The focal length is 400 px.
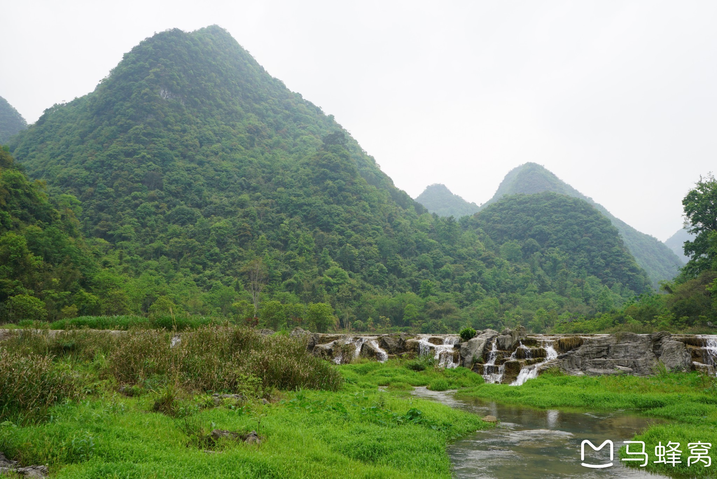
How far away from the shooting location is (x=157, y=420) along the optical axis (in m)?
5.92

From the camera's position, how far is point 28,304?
28.7 metres

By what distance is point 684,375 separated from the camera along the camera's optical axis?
49.0 ft

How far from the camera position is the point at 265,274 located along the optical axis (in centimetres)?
5981

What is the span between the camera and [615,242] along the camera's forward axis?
77.9 m

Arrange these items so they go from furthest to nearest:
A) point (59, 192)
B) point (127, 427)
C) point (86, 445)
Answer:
point (59, 192) > point (127, 427) > point (86, 445)

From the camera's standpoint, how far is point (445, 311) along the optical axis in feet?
175

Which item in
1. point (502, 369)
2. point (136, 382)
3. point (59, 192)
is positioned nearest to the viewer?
point (136, 382)

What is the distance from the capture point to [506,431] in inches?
348

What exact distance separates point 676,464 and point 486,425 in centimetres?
373

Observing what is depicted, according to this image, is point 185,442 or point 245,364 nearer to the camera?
point 185,442

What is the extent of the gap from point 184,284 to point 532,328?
44471 millimetres

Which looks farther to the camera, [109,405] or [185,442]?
[109,405]

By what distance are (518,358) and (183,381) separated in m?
16.4

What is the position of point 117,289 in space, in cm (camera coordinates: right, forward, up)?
(-2401, 4012, -500)

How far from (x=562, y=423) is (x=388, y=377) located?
328 inches

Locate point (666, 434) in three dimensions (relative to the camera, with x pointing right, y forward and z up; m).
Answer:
(5.49, 7.18, -3.46)

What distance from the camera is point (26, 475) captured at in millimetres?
3896

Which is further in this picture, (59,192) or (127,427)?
(59,192)

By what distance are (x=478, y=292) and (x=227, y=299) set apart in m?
37.3

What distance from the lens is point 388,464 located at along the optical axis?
5.62m

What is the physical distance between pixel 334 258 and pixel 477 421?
197 feet

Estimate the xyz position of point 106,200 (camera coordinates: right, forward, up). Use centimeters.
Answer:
(-4086, 6544, 640)
